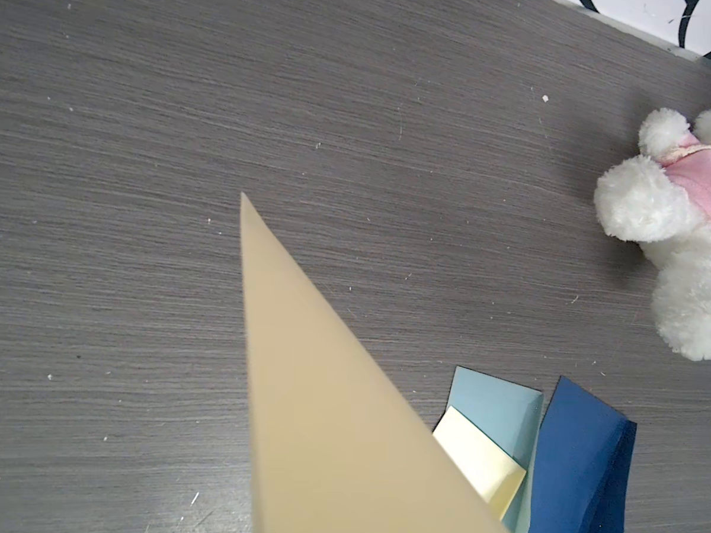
The forward offset of the paper at (486, 465) from the gripper's fingertips along the tool axis is twenty-two centimetres.
Compared with the fingertips, the paper at (486, 465) sits off to the side by eleven centimetres to the right.
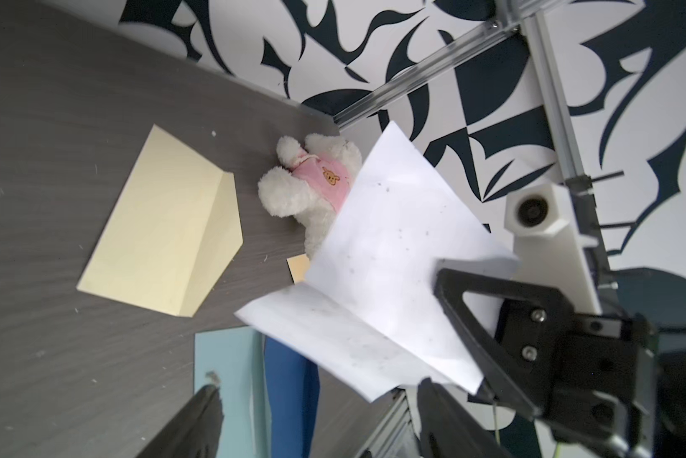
The forward offset of the cream envelope at (171, 239) from the gripper's fingertips along the tool axis is twenty-eight centimetres.
Compared with the fingertips, the white plush toy at (304, 191) sits off to the side by two centimetres to the left.
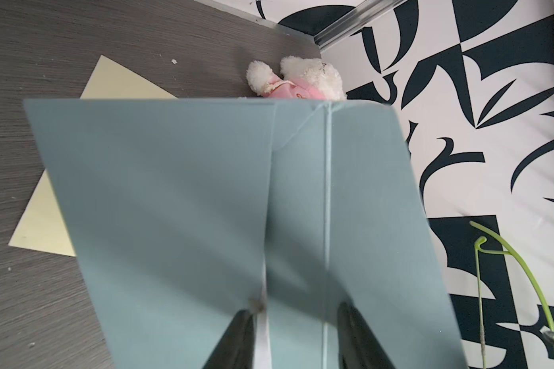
The forward offset of the paper at (41, 233) from the gripper's fingertips along the tool axis is fifteen centimetres.
Compared with the fingertips, the paper at (41, 233) sits off to the side by twenty-five centimetres to the left.
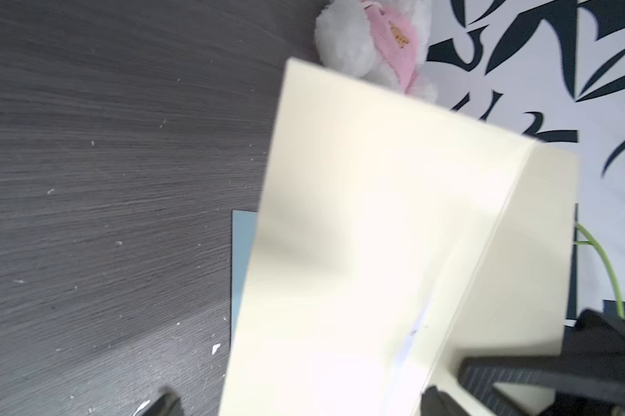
The forward offset of the teddy bear at (359, 12) from the gripper's fingertips along the tool axis is thirty-four centimetres.
Compared with the fingertips, the teddy bear at (359, 12) sits off to the side by seven centimetres to the right.
